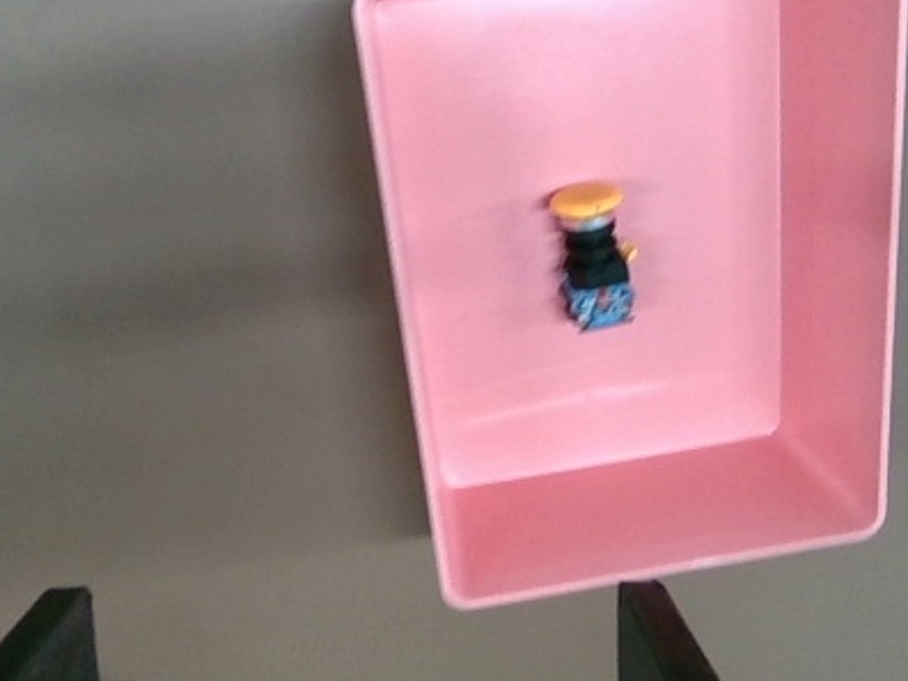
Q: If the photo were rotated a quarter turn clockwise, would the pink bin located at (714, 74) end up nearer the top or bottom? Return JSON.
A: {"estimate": "bottom"}
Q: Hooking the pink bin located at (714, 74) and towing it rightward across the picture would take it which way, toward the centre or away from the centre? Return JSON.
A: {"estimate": "away from the centre"}
